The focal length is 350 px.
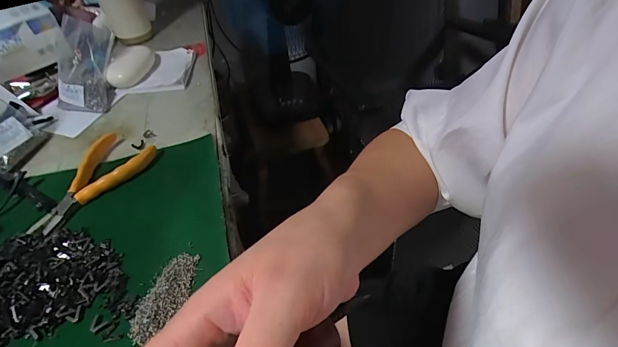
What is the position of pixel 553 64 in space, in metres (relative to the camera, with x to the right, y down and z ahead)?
(0.142, -0.063, 0.201)

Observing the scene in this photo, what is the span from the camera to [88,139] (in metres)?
0.461

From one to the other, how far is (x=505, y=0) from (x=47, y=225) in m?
1.615

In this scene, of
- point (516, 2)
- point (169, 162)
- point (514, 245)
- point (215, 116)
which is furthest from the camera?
point (516, 2)

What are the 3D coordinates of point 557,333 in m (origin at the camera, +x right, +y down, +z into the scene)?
(0.121, 0.078, 0.170)

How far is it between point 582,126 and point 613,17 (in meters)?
0.058

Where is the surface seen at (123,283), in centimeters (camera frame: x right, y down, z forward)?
(-16.6, 9.8, 31.0)

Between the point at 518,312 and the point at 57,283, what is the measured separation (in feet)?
1.155

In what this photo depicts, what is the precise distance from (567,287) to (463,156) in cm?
12.9

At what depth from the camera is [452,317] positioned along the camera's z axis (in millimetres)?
331

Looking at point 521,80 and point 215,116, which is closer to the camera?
point 521,80

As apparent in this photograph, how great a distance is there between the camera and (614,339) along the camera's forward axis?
15.3 centimetres

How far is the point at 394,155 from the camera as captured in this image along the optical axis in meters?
0.292

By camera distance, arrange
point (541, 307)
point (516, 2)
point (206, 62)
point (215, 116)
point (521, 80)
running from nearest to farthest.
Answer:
point (541, 307) → point (521, 80) → point (215, 116) → point (206, 62) → point (516, 2)

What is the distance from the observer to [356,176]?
235 millimetres

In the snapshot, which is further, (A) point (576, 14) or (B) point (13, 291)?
(B) point (13, 291)

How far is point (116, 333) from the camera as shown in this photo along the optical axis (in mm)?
280

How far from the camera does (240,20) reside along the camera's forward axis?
3.036 feet

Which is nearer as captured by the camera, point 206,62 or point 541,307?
point 541,307

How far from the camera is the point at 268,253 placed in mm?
148

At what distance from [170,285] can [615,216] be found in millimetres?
306

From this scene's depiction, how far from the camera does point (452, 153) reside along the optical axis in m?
0.282

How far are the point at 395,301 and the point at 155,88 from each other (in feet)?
1.519
